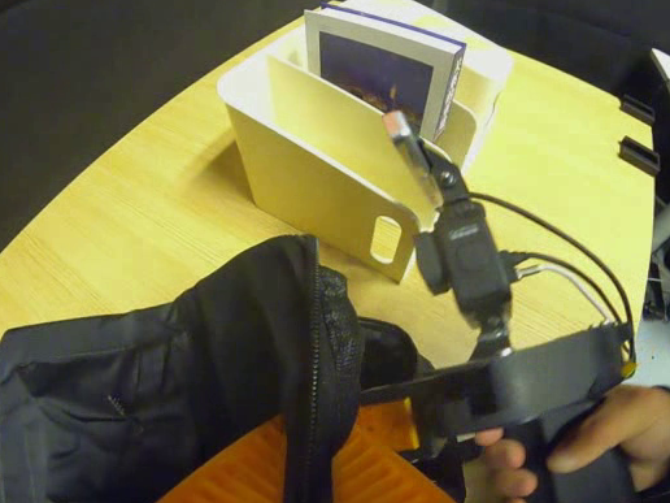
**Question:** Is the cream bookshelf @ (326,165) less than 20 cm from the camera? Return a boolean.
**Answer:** False

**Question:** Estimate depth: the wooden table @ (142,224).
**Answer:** Approx. 49.3 cm.

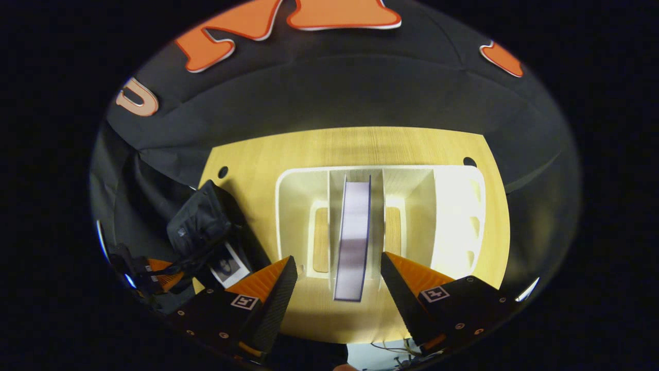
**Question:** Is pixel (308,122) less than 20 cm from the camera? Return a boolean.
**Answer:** False

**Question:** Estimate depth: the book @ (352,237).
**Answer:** Approx. 16.4 cm.

